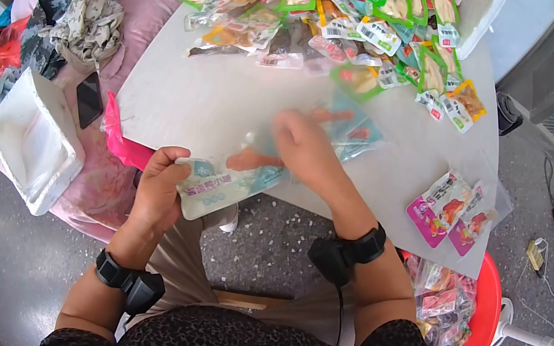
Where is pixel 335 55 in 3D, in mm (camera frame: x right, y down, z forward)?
(112, -215, 427)

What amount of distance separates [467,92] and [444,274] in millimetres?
528

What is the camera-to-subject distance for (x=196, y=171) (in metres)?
0.31

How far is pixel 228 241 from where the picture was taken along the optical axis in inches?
32.52

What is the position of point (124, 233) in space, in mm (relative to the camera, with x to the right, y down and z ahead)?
(-176, 69, 255)

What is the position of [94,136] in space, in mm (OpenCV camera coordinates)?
(-431, -96, 496)

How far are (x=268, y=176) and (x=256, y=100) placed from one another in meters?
0.17

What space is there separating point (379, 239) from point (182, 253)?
1.071ft

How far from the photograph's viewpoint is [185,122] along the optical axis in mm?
423

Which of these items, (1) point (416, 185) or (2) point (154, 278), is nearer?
(2) point (154, 278)

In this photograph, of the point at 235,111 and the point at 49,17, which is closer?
the point at 235,111

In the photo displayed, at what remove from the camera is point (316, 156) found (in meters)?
0.28

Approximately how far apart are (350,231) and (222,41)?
1.277 ft

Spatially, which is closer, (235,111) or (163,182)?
(163,182)

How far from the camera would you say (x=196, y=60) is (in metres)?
0.46

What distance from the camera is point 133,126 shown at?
16.82 inches

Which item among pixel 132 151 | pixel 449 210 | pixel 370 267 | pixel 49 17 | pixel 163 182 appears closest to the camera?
pixel 163 182

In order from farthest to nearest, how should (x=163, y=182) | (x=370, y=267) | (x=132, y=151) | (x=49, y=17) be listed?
(x=49, y=17), (x=132, y=151), (x=370, y=267), (x=163, y=182)

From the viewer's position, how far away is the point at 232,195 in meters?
0.32

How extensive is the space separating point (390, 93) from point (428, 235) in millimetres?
251

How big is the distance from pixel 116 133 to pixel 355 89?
0.45 m

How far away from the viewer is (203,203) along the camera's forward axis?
0.30m

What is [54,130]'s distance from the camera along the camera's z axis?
41.0 cm
